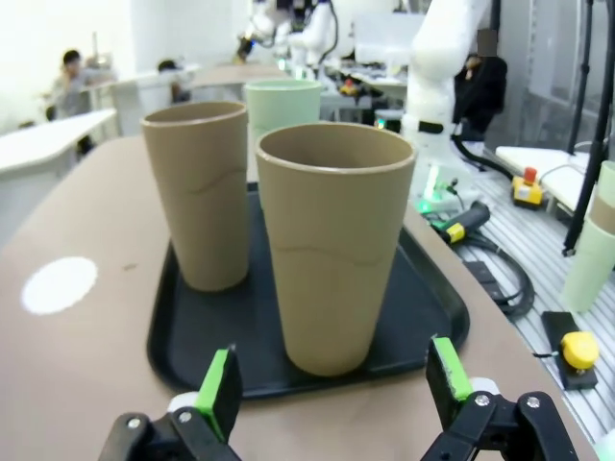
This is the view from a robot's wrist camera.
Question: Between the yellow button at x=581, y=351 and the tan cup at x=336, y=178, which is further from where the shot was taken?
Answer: The yellow button

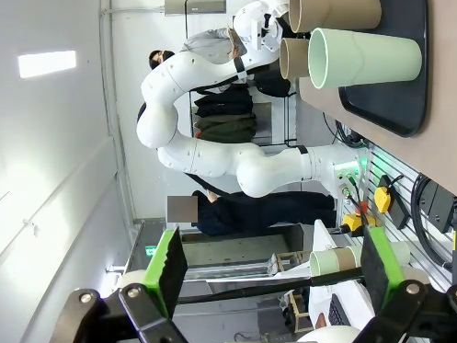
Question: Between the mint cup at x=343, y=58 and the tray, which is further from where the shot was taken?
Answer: The tray

